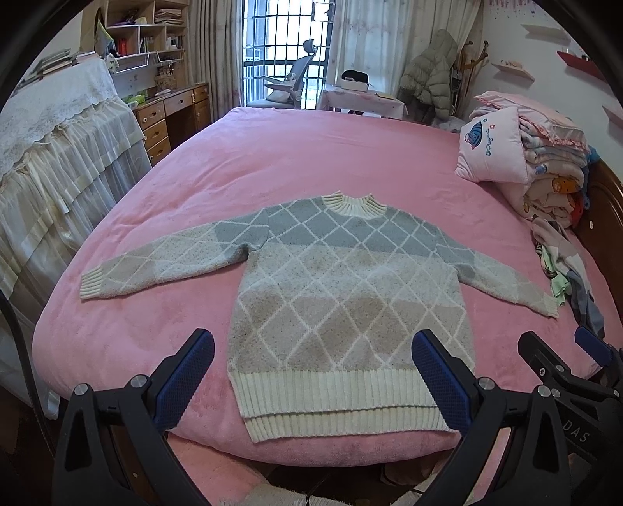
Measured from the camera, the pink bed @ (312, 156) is 798 mm away.
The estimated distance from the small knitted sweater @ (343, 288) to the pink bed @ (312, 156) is 579 mm.
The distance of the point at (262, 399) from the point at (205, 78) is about 2678 mm.
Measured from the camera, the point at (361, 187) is 675 mm away.
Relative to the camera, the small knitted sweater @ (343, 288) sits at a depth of 413 mm.
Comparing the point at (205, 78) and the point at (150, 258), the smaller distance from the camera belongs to the point at (150, 258).
